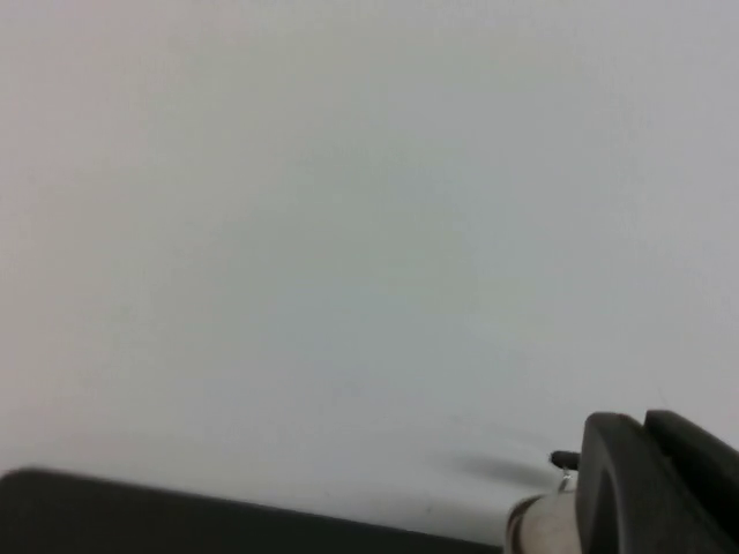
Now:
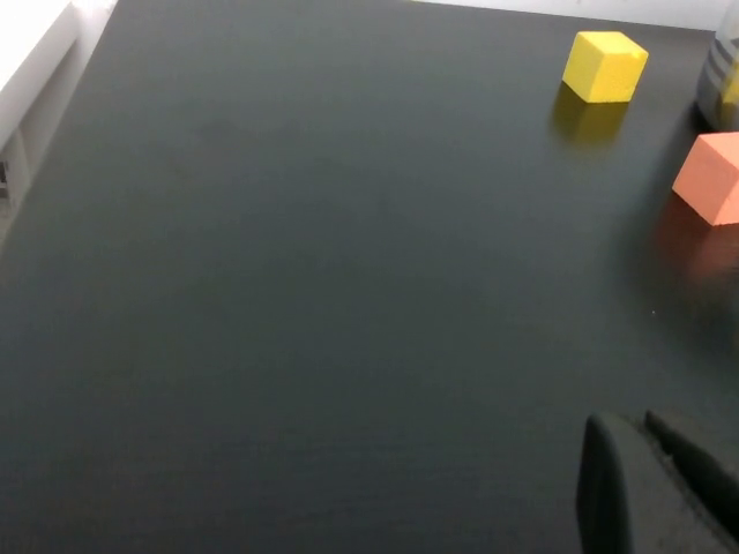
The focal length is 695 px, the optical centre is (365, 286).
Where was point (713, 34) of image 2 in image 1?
[493, 544]
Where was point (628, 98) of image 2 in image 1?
out of view
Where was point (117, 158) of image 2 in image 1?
out of view
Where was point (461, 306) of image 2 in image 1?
out of view
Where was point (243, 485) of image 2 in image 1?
out of view
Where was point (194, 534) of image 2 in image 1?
out of view
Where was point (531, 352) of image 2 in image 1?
out of view
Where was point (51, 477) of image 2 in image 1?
out of view
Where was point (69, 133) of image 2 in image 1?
out of view
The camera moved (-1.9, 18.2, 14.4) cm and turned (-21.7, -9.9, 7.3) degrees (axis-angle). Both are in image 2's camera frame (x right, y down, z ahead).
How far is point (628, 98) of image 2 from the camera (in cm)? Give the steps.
Same point in image 1: out of view, so can't triangulate
Estimated depth ≈ 48.2 cm
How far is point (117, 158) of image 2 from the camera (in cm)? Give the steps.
Same point in image 1: out of view, so can't triangulate
Estimated depth ≈ 34.7 cm
